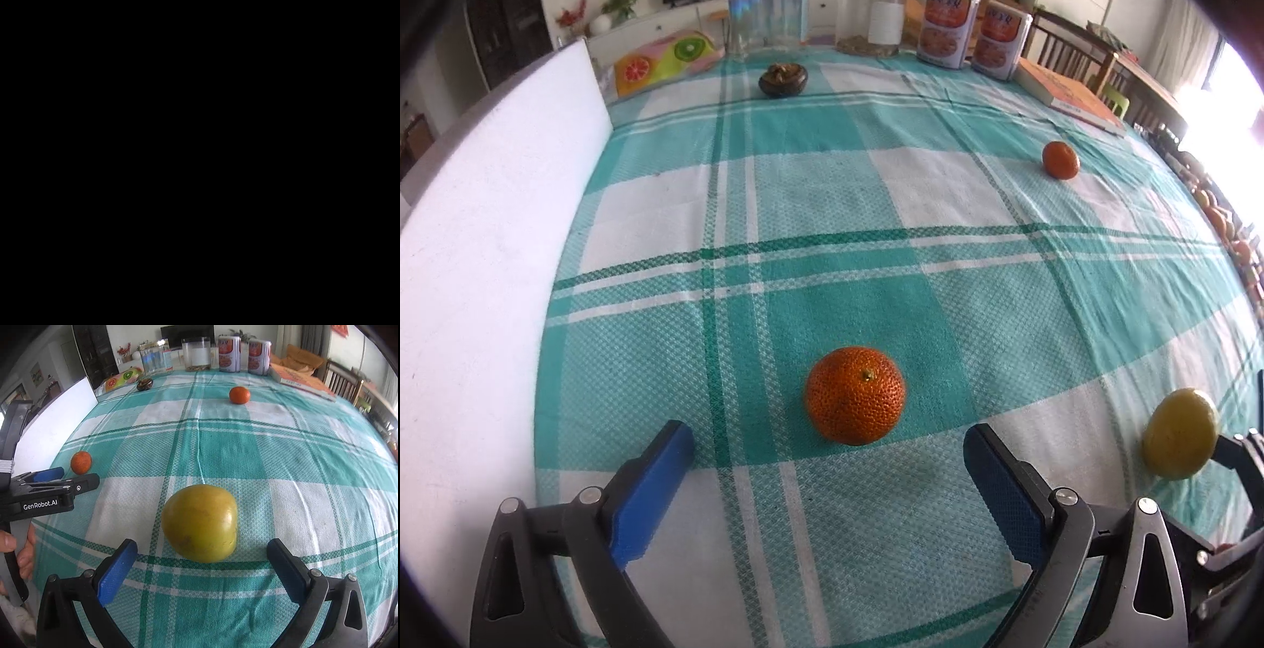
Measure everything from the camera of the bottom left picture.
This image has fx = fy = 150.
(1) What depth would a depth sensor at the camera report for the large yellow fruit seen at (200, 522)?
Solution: Around 3.1 inches
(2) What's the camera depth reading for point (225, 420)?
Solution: Around 7.5 inches
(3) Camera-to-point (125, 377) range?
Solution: Around 12.8 inches
